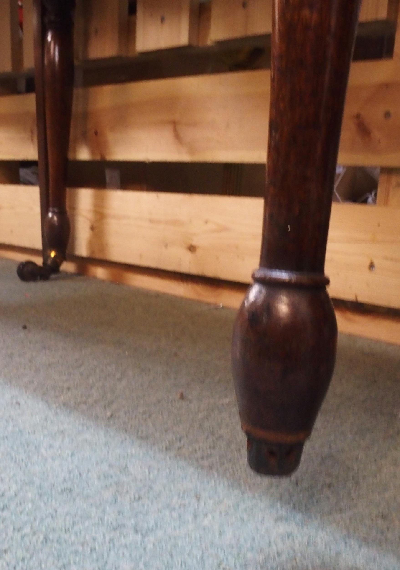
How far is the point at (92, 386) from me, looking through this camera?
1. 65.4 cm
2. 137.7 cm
1. 65.4 cm
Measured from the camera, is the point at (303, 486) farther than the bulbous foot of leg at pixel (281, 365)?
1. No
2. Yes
2. Yes
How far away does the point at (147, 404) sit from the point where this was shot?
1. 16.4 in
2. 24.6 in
2. 24.6 in
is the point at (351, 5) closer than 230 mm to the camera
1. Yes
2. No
2. No
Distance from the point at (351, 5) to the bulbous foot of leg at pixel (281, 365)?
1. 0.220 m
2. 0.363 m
1. 0.220 m
